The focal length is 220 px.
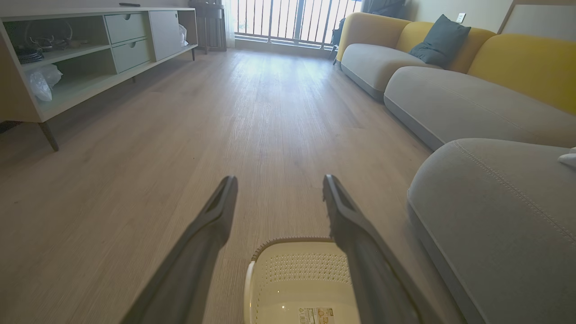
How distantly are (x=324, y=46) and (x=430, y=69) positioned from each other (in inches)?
87.83

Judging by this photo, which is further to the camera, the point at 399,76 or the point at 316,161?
the point at 399,76

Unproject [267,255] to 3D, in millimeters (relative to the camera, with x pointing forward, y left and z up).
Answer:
(473, 40, -215)

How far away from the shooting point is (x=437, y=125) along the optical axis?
3.747 ft

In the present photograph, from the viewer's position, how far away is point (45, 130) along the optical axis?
83.3 cm

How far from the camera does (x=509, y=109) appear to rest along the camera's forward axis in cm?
86.8

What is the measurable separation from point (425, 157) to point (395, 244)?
27.47 inches

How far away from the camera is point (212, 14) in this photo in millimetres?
2658

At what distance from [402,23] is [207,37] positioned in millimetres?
2339

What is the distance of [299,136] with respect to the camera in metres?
1.222

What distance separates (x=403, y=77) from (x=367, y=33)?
1.291m

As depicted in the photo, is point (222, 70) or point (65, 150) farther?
point (222, 70)

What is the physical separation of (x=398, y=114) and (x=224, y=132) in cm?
115.8

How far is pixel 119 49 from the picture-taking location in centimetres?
117.9

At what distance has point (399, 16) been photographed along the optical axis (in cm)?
283.3

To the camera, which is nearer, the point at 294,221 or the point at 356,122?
the point at 294,221

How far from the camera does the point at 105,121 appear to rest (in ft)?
3.736

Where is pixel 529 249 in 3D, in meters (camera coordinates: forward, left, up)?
(0.358, -0.426, -0.164)

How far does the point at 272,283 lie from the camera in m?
0.519

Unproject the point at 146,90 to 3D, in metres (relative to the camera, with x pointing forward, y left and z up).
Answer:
(1.560, 0.994, 0.468)

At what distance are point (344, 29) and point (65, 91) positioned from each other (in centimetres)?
261.5

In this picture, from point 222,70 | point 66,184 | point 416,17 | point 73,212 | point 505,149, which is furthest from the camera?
point 416,17

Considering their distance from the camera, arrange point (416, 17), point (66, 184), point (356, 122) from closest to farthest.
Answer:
point (66, 184) → point (356, 122) → point (416, 17)
